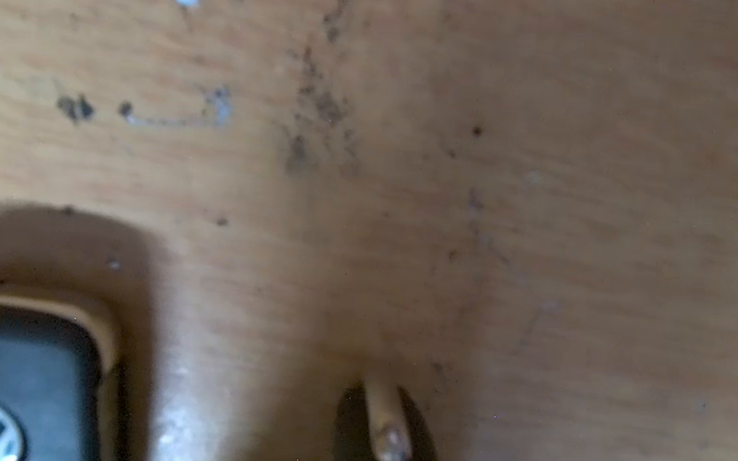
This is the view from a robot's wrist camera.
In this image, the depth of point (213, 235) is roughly 7.6 cm.
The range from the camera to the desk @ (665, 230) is 8.6 cm.
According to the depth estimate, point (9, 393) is 6.1 cm from the camera.
